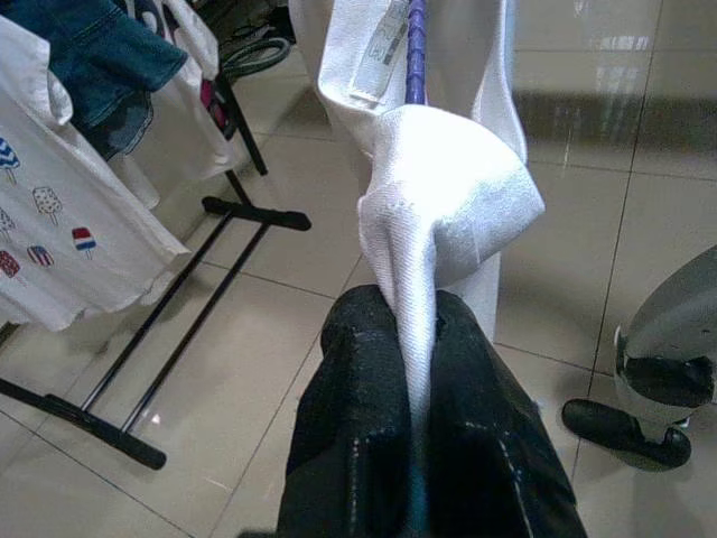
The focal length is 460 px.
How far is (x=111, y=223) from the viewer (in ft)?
2.728

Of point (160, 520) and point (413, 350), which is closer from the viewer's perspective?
point (413, 350)

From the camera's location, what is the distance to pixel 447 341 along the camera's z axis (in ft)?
0.224

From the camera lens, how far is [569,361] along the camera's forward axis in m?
0.880

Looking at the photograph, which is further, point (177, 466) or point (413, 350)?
point (177, 466)

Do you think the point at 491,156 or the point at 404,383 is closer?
the point at 404,383

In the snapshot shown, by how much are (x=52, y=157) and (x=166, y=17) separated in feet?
1.098

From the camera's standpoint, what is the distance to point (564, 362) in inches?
34.69

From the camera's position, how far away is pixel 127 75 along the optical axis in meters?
0.749

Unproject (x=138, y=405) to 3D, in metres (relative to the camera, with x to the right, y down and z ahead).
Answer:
(-0.506, 0.300, 1.008)

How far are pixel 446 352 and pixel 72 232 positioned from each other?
3.061 ft

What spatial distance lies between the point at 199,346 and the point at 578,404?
0.816 m

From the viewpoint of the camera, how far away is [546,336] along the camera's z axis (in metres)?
0.918

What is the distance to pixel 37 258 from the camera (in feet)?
2.748

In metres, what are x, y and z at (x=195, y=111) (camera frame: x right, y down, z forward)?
(-0.354, -0.333, 0.944)

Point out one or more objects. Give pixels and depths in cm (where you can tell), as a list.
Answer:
- white cloth (449, 203): 7.6 cm
- purple hanger (416, 52)

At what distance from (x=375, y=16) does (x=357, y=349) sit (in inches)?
4.60

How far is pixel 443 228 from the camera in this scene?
76 mm
